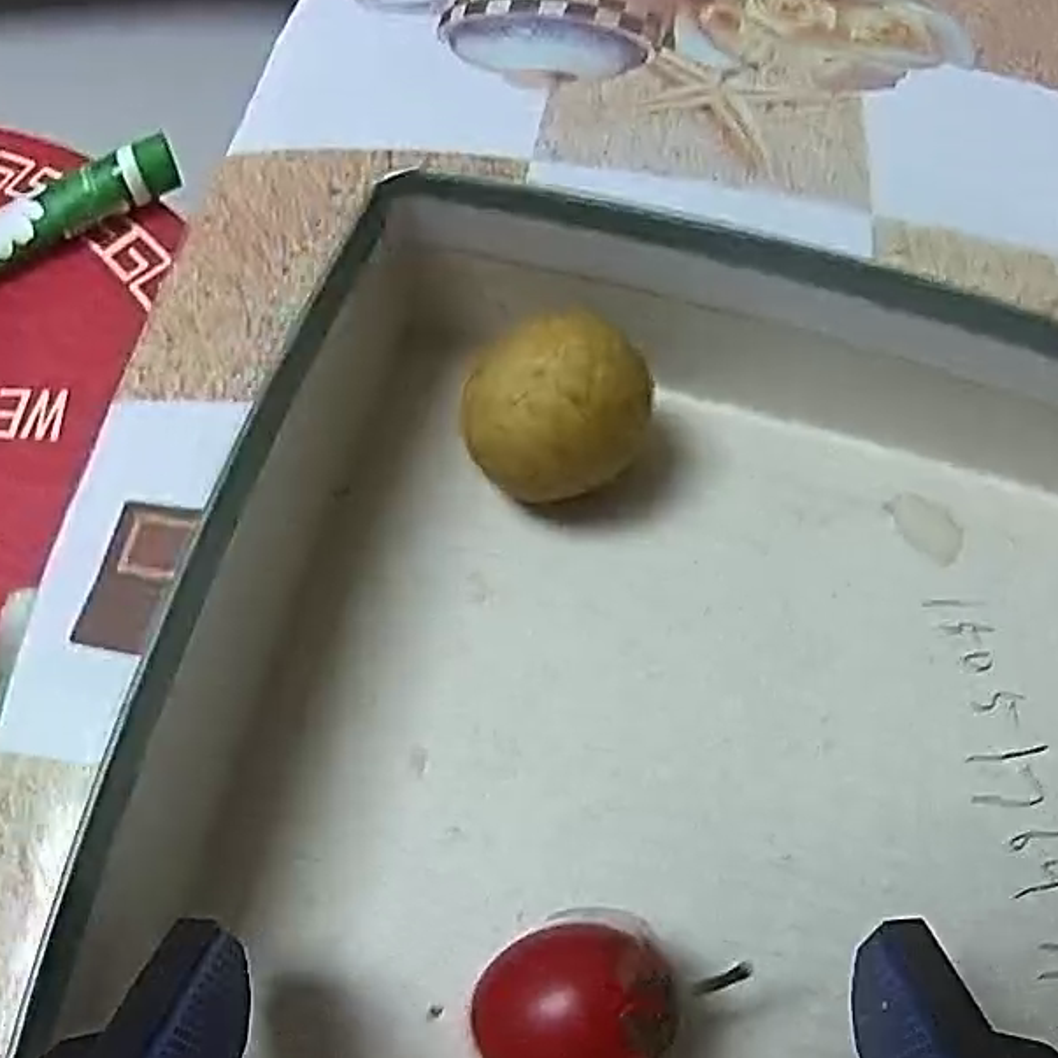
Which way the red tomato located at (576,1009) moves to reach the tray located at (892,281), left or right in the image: right.
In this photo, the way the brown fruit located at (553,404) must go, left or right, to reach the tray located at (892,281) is right.
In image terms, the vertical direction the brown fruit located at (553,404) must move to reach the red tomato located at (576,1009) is down.
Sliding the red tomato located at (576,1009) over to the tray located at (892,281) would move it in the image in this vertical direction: up.
